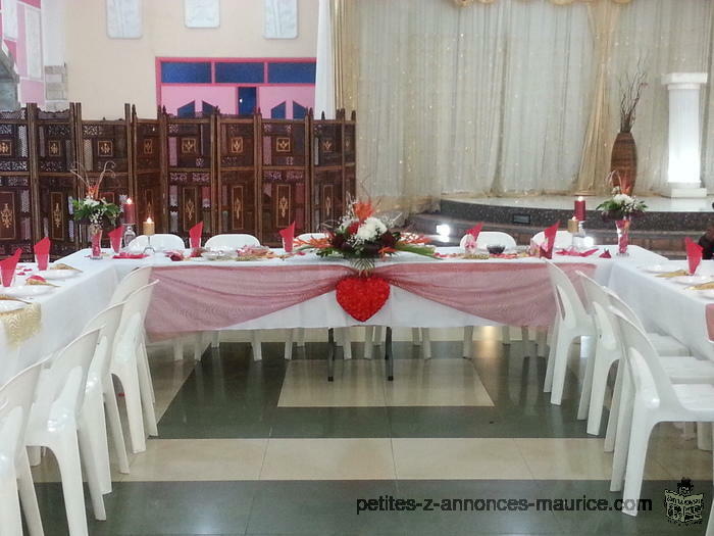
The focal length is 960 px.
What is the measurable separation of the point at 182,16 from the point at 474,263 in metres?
7.18

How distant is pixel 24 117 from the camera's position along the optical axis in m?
8.08

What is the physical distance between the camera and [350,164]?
30.6 feet

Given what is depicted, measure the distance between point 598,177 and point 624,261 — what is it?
6.74 metres

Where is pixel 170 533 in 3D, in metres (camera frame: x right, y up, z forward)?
(-0.72, -1.03, 3.73)

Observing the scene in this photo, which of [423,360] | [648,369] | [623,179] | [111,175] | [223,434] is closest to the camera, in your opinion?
[648,369]

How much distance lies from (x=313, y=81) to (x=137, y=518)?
343 inches

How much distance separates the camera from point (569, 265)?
5.82 metres

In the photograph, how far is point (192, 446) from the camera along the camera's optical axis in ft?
15.4

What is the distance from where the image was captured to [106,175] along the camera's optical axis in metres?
8.20

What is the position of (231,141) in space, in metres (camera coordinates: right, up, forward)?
(-1.12, 1.13, 8.58)

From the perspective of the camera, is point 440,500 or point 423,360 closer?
point 440,500

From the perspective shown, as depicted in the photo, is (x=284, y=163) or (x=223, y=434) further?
(x=284, y=163)

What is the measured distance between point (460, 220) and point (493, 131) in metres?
1.64

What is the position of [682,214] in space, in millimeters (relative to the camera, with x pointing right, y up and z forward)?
(3325, 541, 9812)

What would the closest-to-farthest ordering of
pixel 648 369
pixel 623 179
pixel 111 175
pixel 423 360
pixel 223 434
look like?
1. pixel 648 369
2. pixel 223 434
3. pixel 423 360
4. pixel 111 175
5. pixel 623 179

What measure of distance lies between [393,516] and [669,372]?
4.57ft

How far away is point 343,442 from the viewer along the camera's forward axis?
4.73 m

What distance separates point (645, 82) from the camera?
12117 millimetres

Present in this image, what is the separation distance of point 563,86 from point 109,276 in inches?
321

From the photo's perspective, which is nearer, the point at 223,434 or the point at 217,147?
the point at 223,434

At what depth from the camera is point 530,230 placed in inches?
401

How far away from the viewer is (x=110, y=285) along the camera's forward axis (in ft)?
18.4
